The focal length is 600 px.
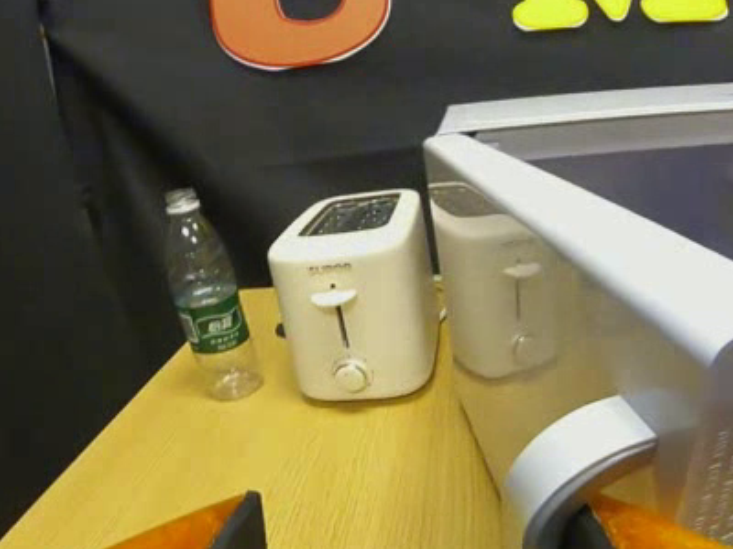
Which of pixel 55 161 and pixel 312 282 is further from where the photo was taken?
pixel 55 161

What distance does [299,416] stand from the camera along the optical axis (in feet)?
1.597

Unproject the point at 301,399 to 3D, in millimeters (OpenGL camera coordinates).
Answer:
(-60, -128, -514)

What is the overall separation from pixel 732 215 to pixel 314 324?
41.1 cm

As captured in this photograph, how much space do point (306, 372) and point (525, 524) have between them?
0.384 metres

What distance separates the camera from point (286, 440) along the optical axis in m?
0.453

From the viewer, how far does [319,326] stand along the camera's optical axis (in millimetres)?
468

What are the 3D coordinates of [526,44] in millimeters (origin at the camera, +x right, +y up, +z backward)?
(222, 368, -743)

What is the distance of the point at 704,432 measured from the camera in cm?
10.2

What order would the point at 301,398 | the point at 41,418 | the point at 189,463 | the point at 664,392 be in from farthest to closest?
1. the point at 41,418
2. the point at 301,398
3. the point at 189,463
4. the point at 664,392

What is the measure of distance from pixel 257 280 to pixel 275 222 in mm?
107

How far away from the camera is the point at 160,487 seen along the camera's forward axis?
404 millimetres

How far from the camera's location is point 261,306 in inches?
29.29

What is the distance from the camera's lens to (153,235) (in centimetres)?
84.9

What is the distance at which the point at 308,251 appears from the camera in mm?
455

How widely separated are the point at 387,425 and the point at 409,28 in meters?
0.604

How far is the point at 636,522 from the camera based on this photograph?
0.370 ft

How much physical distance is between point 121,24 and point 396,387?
0.685 meters

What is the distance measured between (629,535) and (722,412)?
0.038 meters

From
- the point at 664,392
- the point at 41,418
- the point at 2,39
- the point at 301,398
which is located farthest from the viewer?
the point at 41,418

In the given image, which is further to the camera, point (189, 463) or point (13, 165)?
point (13, 165)

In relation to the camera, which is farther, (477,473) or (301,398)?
(301,398)

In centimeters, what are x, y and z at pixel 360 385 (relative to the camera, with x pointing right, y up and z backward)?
(-0.6, -10.4, -47.7)
